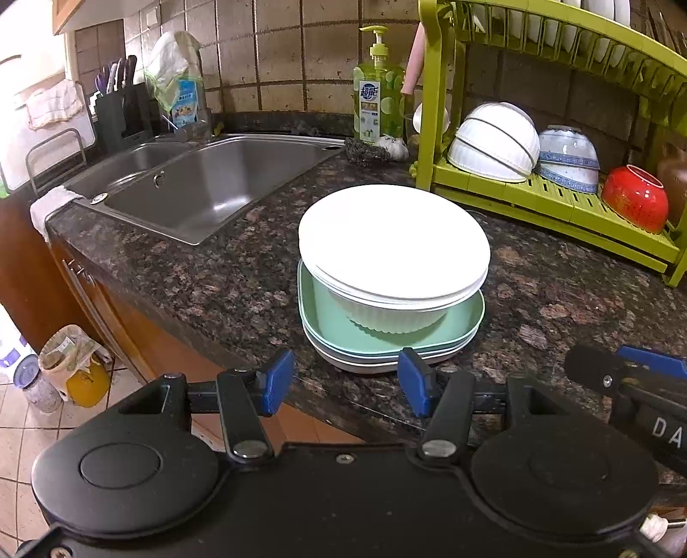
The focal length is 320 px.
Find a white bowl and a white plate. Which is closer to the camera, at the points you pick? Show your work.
White bowl: at (461, 156), depth ≈ 38.2 cm
White plate: at (387, 241), depth ≈ 20.8 cm
Comparison: 20.8 < 38.2
Closer: white plate
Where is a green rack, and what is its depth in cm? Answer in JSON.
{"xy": [554, 212], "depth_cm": 34.6}
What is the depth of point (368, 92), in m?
0.55
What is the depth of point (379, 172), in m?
0.52
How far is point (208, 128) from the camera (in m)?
0.74
